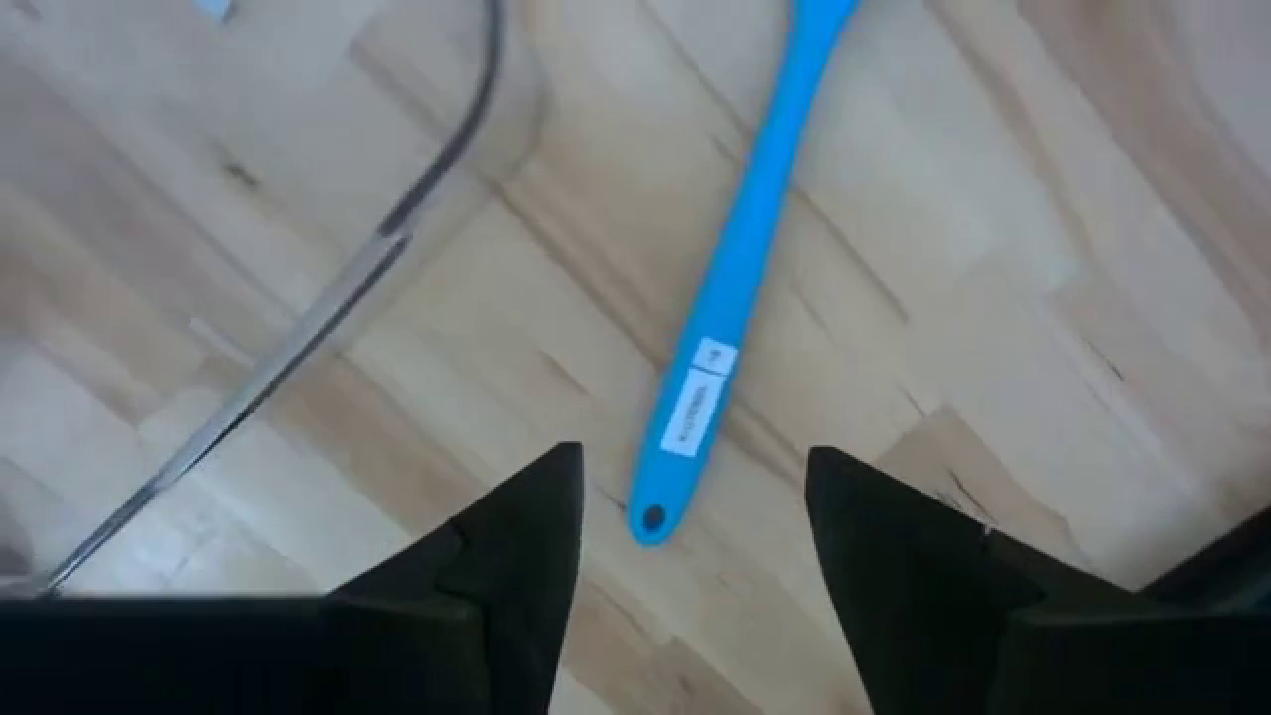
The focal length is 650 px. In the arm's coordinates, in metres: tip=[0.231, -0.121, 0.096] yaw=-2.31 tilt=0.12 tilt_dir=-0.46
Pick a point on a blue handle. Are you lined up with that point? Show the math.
Blue handle: at (696, 384)
Spot straight below the gripper: (680, 342)
Offset right in the image ≈ 0.005 m
Offset up in the image ≈ -0.013 m
Image right, in the arm's axes = (cos(yaw), sin(yaw)) = (cos(-2.31), sin(-2.31)) = (-0.674, -0.739)
Image up, in the arm's axes = (-sin(yaw), cos(yaw)) = (0.739, -0.674)
Move = offset right × image right + offset up × image up = 0.005 × (-0.674, -0.739) + (-0.013) × (0.739, -0.674) = (-0.013, 0.005) m
Target = tip + move = (0.231, -0.121) + (-0.013, 0.005) = (0.218, -0.116) m
Length of the move = √((-0.013)² + 0.005²) = 0.014 m
Lined up (within 0.02 m)? 0.014 < 0.02, so yes
